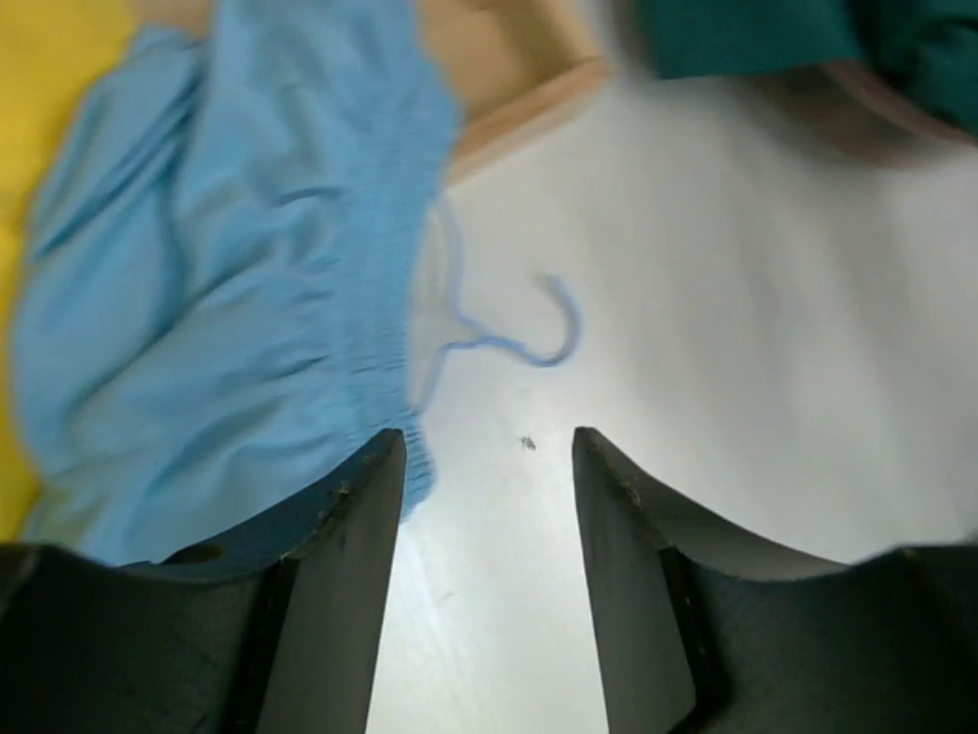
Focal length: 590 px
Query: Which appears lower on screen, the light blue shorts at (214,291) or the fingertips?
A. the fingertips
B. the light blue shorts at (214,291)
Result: A.
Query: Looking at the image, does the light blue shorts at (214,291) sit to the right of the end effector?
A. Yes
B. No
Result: B.
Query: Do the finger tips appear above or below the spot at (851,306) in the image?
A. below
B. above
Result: A.
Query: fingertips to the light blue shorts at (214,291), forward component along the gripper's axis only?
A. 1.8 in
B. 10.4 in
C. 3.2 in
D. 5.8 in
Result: D.
